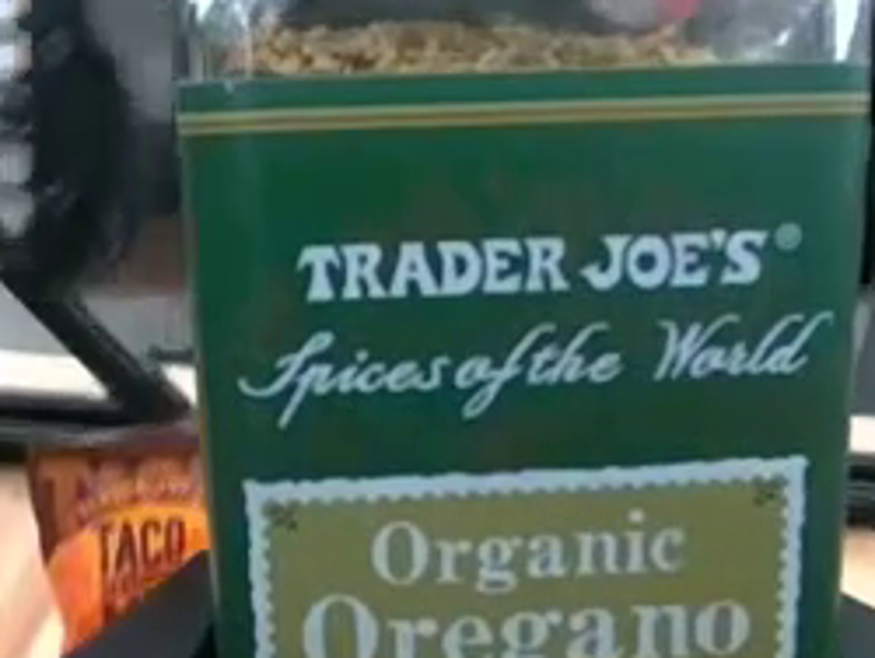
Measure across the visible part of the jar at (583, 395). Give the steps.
Actual span ≈ 4.2 cm
Endpoints: (201, 395), (848, 395)
Apparent span = 848 - 201 = 647 px
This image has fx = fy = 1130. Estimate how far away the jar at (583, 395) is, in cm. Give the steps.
Depth = focal length · actual span / apparent span = 1130 · 4.2 / 647 = 7.3 cm
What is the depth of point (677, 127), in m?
0.069
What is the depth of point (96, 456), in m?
0.414
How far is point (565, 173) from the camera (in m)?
0.069
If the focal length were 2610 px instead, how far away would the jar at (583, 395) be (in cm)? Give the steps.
Depth = focal length · actual span / apparent span = 2610 · 4.2 / 647 = 16.9 cm
